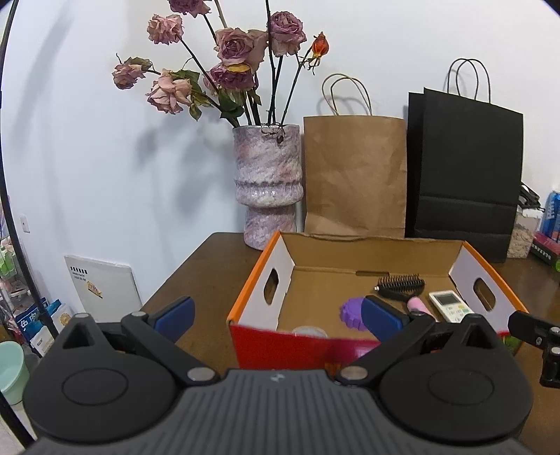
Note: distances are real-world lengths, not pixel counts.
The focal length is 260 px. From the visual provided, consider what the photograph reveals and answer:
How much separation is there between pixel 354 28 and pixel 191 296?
0.61 m

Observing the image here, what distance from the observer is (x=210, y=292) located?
38.9cm

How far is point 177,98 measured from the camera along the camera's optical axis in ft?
1.13

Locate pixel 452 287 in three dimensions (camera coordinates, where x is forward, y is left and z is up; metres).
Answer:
(0.361, -0.293, -0.089)

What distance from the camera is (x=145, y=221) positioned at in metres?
0.69

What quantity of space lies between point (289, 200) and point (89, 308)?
3.502 ft

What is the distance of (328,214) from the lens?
0.52 metres

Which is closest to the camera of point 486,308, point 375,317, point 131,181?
point 375,317

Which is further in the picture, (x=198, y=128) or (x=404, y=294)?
(x=198, y=128)

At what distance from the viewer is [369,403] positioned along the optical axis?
4.7cm

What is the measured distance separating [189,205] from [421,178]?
539 millimetres

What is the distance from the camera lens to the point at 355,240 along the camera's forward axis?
1.333ft

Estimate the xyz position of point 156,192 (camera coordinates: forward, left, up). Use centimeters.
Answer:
(64.6, 32.9, 11.3)

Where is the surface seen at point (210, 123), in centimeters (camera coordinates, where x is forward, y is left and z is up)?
(55.4, 15.8, 25.6)

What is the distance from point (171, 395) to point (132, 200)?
0.75 meters

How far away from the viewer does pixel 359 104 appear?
0.48 m

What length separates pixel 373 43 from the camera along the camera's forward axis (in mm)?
418

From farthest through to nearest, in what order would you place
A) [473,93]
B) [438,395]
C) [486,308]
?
[473,93]
[486,308]
[438,395]

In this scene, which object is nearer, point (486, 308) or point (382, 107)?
point (486, 308)

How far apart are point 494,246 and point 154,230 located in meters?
0.86

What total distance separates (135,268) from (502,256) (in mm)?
1026

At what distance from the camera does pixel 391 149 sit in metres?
0.45

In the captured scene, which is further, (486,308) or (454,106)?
(454,106)
